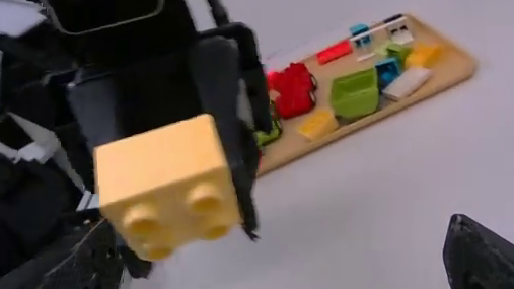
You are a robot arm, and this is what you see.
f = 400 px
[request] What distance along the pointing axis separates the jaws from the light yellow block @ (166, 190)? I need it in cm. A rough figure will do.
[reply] It's 1 cm.
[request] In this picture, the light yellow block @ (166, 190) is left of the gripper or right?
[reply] I'd say left.
